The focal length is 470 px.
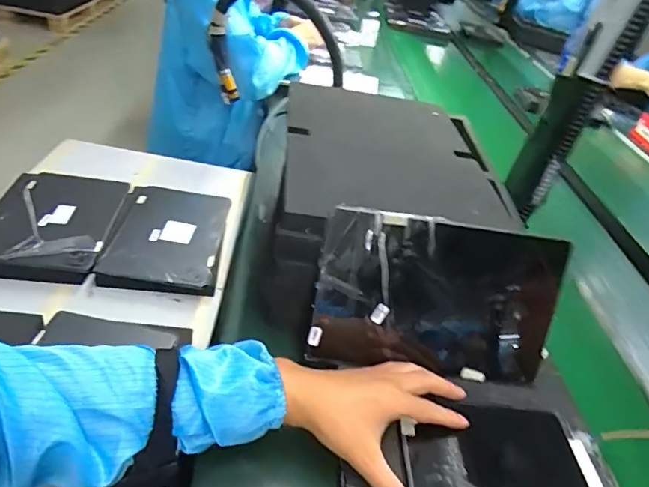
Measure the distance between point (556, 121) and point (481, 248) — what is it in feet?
0.706

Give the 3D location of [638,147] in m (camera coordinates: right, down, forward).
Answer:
(0.890, -0.271, 1.360)

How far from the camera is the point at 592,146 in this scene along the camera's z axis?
1.496 m

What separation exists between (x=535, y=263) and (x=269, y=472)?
33.8cm

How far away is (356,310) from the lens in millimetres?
497

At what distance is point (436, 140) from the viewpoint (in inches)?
29.00

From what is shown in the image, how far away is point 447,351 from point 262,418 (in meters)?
0.231

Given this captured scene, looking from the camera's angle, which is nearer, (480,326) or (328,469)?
(328,469)

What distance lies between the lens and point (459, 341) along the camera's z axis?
516 millimetres

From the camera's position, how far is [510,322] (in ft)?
1.678

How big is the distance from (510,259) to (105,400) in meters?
0.396

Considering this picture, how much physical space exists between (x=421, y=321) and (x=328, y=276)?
11.3 cm

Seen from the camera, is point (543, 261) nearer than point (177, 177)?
Yes

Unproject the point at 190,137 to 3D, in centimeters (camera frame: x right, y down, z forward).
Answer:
(-35.6, -28.0, 122.7)

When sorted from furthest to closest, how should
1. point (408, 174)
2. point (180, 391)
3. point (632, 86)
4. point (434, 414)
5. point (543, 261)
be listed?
point (632, 86) > point (408, 174) > point (543, 261) > point (434, 414) > point (180, 391)

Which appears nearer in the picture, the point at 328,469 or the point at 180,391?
the point at 180,391

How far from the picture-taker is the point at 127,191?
870mm

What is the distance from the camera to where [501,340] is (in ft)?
1.692

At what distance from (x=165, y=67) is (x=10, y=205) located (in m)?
0.534

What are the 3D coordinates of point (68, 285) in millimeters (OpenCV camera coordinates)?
(-385, 64, 689)

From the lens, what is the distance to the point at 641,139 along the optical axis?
1.359 meters

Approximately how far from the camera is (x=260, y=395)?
0.375 meters

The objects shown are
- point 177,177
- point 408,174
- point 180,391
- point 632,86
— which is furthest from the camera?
point 632,86
